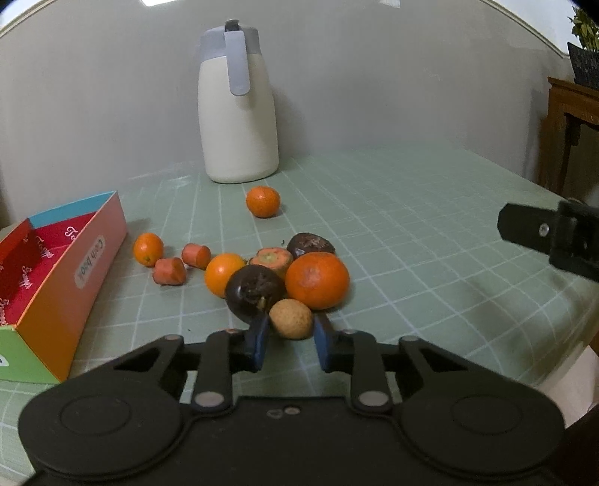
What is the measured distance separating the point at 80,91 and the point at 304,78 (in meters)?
0.489

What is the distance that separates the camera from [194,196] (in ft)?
1.315

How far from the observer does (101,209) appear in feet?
0.780

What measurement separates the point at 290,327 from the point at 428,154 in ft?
1.890

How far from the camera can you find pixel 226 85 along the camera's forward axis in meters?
0.345

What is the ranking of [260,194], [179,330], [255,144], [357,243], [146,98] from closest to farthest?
[179,330], [357,243], [260,194], [255,144], [146,98]

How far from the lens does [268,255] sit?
0.210 meters

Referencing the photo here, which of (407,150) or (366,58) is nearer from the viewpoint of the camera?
(366,58)

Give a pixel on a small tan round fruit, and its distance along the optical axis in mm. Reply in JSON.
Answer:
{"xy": [291, 319], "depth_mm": 157}

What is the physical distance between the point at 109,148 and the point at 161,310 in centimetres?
48.0

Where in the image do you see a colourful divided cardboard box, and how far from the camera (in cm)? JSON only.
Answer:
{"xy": [56, 277], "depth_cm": 14.7}

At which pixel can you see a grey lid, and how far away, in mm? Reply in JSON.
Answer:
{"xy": [213, 46], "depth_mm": 326}

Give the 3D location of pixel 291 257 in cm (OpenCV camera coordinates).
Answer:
(-0.2, 0.4, 20.9)

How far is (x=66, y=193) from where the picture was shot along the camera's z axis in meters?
0.481

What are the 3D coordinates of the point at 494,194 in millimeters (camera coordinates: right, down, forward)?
(326, -95, 362)

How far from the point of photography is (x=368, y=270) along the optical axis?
22.4 centimetres

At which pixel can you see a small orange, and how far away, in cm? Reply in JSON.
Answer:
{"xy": [148, 249], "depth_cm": 23.4}

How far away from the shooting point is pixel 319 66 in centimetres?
49.2

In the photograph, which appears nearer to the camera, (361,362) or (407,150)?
(361,362)

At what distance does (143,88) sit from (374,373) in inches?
23.88

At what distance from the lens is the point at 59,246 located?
0.945ft

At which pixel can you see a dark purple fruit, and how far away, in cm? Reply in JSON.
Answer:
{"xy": [252, 292], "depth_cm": 16.8}
